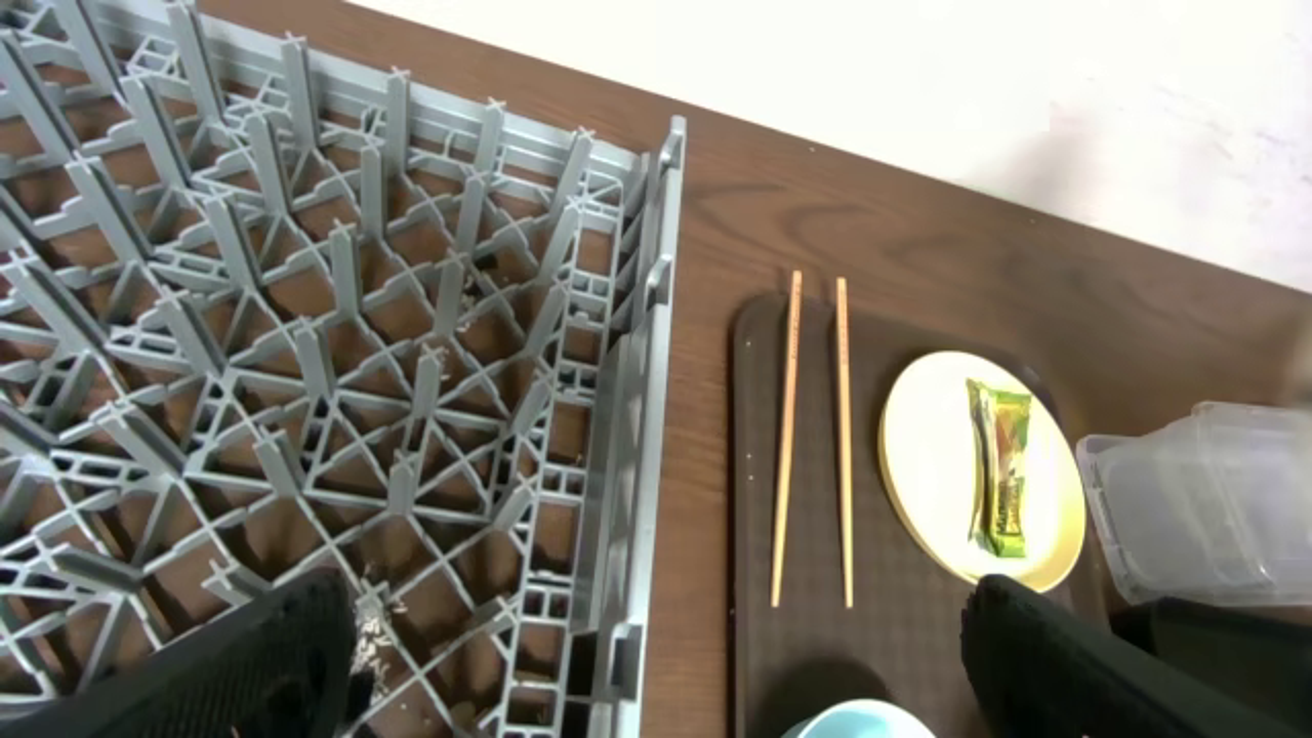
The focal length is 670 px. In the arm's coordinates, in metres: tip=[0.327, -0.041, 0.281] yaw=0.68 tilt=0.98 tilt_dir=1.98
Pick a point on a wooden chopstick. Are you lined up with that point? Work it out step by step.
Wooden chopstick: pixel (794, 294)
Spot straight below the gripper: (451, 674)
Error right in the image ≈ 0.209 m
Error up in the image ≈ 0.263 m
Image right, in the arm's axes = (cos(yaw), sin(yaw)) = (cos(0.68), sin(0.68)) = (0.778, 0.629)
Image up, in the arm's axes = (-sin(yaw), cos(yaw)) = (-0.629, 0.778)
Move = error right * image right + error up * image up = 0.209 * (0.778, 0.629) + 0.263 * (-0.629, 0.778) = (-0.003, 0.336) m
Goal = tip + move = (0.327, -0.041) + (-0.003, 0.336) = (0.324, 0.295) m
Length of the move = sqrt((-0.003)^2 + 0.336^2) = 0.336 m
Lined up (within 0.02 m)? 0.336 >= 0.02, so no
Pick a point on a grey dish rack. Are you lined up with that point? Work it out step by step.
Grey dish rack: pixel (339, 267)
Spot straight below the gripper: (451, 674)
Error right in the image ≈ -0.088 m
Error up in the image ≈ 0.186 m
Image right, in the arm's axes = (cos(yaw), sin(yaw)) = (cos(0.68), sin(0.68)) = (0.778, 0.629)
Image up, in the arm's axes = (-sin(yaw), cos(yaw)) = (-0.629, 0.778)
Move = error right * image right + error up * image up = -0.088 * (0.778, 0.629) + 0.186 * (-0.629, 0.778) = (-0.185, 0.089) m
Goal = tip + move = (0.327, -0.041) + (-0.185, 0.089) = (0.142, 0.048) m
Length of the move = sqrt((-0.185)^2 + 0.089^2) = 0.205 m
Lined up (within 0.02 m)? 0.205 >= 0.02, so no
